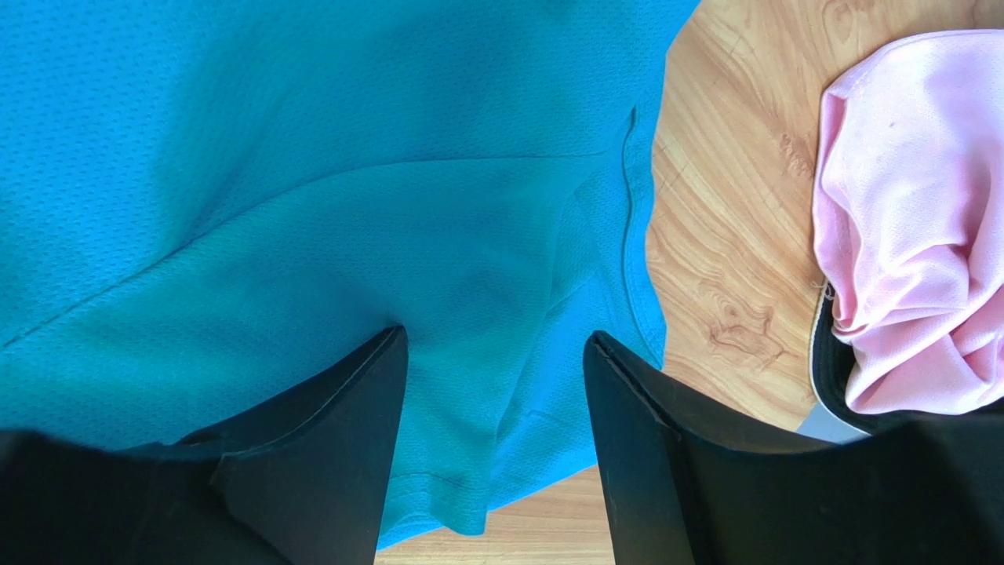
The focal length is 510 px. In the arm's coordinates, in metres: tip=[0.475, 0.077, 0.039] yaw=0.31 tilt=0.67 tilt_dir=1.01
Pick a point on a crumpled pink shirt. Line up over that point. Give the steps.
Crumpled pink shirt: pixel (907, 213)
Going straight down, the gripper lands at: (475, 321)
Gap right in the picture ≈ 0.229 m
Gap up in the picture ≈ -0.001 m
Picture right, in the arm's axes = (cos(yaw), sin(yaw)) = (cos(0.31), sin(0.31)) = (0.952, 0.305)
Picture up, in the arm's axes = (-sin(yaw), cos(yaw)) = (-0.305, 0.952)
Move = gap right × picture right + gap up × picture up = 0.229 × (0.952, 0.305) + (-0.001) × (-0.305, 0.952) = (0.218, 0.069) m
Target = tip + move = (0.475, 0.077) + (0.218, 0.069) = (0.693, 0.146) m
Length of the move = √(0.218² + 0.069²) = 0.229 m
Lined up before the move (within 0.02 m)? 0.229 ≥ 0.02, so no
